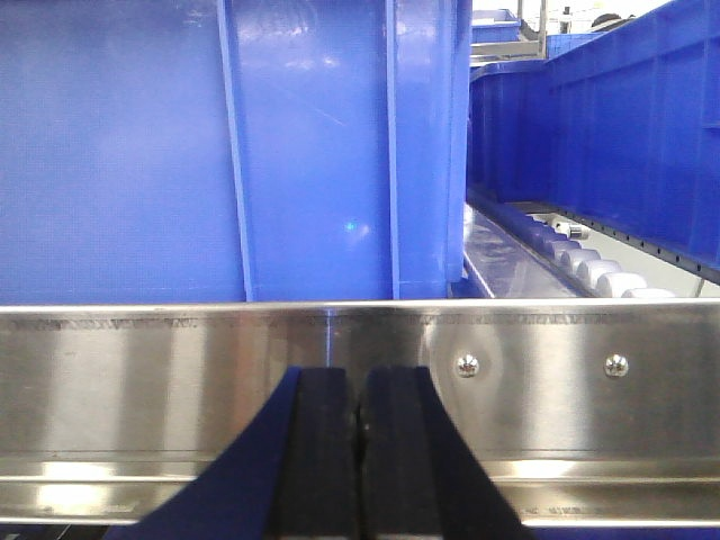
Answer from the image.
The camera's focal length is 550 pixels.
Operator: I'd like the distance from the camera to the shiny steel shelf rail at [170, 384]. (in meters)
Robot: Maybe 0.237 m.
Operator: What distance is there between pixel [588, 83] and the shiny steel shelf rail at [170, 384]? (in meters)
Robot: Just about 0.419 m.
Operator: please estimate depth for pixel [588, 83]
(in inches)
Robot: 18.7 in from the camera.
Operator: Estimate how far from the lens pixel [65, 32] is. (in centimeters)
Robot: Around 23.2 cm.
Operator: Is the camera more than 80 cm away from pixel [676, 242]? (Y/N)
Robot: N
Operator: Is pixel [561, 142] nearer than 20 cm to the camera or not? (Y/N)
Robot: N
